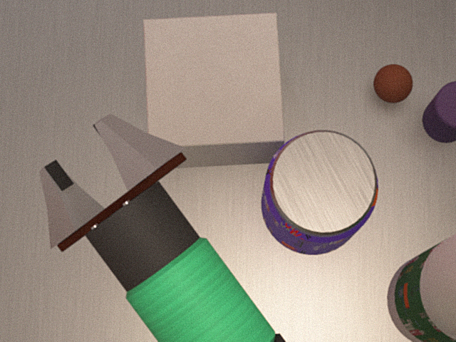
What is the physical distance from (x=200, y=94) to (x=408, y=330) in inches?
9.54

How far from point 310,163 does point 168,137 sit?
0.11 meters

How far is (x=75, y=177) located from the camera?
875mm

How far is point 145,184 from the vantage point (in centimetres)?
64.0

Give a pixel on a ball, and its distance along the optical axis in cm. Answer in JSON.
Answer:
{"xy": [392, 83], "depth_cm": 85.7}

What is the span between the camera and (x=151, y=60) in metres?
0.80

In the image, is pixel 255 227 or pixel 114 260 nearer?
pixel 114 260

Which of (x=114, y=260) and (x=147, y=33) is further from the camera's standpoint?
(x=147, y=33)

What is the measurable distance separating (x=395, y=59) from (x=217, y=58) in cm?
17.6

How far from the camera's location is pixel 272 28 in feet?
2.64

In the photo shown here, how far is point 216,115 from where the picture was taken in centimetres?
79.4

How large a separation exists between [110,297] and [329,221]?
8.24 inches

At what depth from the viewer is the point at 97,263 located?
33.96 inches

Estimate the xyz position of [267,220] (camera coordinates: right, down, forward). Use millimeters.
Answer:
(31, 39, 829)

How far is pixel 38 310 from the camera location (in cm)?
85.6

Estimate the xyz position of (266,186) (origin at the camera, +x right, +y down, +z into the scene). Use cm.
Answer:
(2.9, 1.1, 77.5)

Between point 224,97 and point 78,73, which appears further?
point 78,73

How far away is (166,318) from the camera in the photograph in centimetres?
64.2
